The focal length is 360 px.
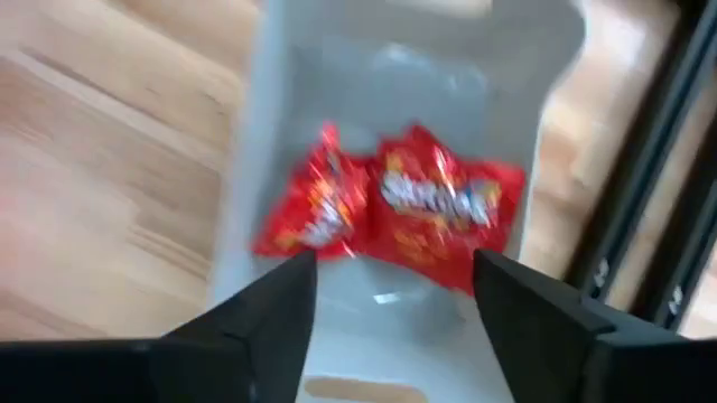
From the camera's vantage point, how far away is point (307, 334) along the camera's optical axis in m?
0.092

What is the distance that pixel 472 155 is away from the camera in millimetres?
231

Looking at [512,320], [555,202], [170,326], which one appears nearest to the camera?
[512,320]

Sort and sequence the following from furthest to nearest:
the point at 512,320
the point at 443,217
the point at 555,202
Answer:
1. the point at 555,202
2. the point at 443,217
3. the point at 512,320

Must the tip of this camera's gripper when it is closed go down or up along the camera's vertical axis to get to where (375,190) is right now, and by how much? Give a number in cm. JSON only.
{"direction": "up", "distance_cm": 2.4}

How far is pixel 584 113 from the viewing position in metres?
0.244

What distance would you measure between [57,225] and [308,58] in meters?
0.174

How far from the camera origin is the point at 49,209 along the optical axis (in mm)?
204

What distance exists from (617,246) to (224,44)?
0.276 meters

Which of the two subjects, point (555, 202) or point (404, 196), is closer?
point (404, 196)

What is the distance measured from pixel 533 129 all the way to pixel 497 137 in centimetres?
3.3

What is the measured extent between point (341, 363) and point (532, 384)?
11.9 cm

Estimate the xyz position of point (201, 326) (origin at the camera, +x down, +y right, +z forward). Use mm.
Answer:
(21, -28, 62)

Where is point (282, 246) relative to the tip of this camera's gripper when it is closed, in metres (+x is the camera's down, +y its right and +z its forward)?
(0.001, -0.046, 0.047)

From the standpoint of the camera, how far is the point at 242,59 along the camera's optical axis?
217 mm

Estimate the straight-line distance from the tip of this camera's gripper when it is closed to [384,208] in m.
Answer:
0.089

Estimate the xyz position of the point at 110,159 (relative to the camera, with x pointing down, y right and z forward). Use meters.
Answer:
(-0.024, -0.148, 0.208)

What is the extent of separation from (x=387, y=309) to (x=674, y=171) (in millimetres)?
222

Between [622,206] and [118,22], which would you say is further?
[622,206]

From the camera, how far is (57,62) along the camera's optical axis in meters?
0.205

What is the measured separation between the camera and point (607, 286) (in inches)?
9.09

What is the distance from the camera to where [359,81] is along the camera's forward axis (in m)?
0.223

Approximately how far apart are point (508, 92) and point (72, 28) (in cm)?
25.5

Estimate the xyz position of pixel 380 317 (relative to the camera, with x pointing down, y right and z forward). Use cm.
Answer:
(7.1, 0.9, 22.3)

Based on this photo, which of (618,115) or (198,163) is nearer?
(198,163)

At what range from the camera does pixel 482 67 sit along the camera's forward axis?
21.8 cm

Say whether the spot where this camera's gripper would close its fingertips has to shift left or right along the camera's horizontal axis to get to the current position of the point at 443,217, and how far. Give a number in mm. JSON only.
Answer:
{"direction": "right", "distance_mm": 30}
